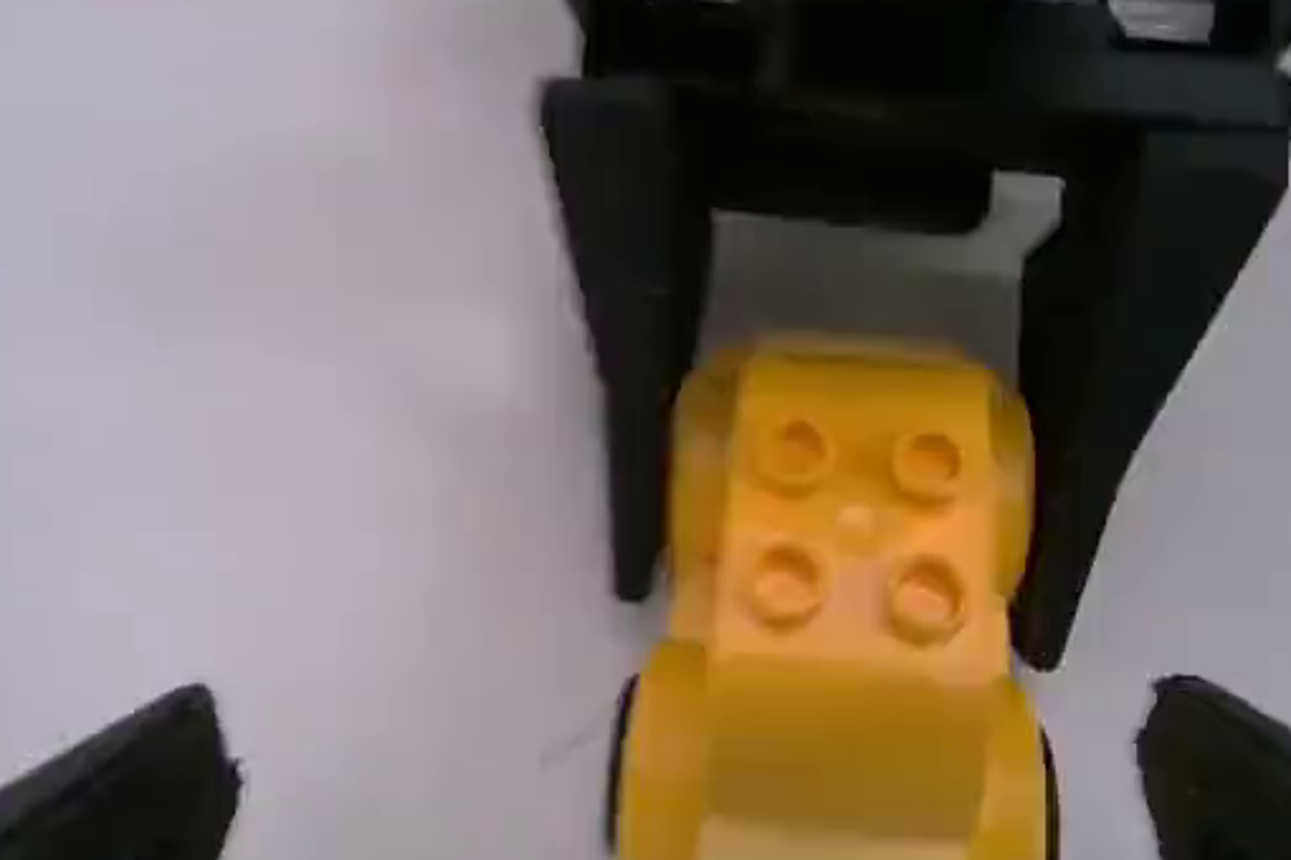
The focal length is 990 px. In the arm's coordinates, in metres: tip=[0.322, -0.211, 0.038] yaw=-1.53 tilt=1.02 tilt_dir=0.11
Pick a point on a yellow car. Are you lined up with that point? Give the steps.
Yellow car: pixel (861, 636)
Going straight down, the gripper lands at: (718, 799)
Error right in the image ≈ 0.020 m
Error up in the image ≈ 0.017 m
Image right, in the arm's axes = (cos(yaw), sin(yaw)) = (cos(-1.53), sin(-1.53)) = (0.041, -0.999)
Image up, in the arm's axes = (-sin(yaw), cos(yaw)) = (0.999, 0.041)
Move = error right × image right + error up × image up = 0.020 × (0.041, -0.999) + 0.017 × (0.999, 0.041) = (0.018, -0.019) m
Goal = tip + move = (0.322, -0.211) + (0.018, -0.019) = (0.340, -0.230) m
Length of the move = √(0.018² + (-0.019)²) = 0.026 m
Lined up (within 0.02 m)? 0.026 ≥ 0.02, so no
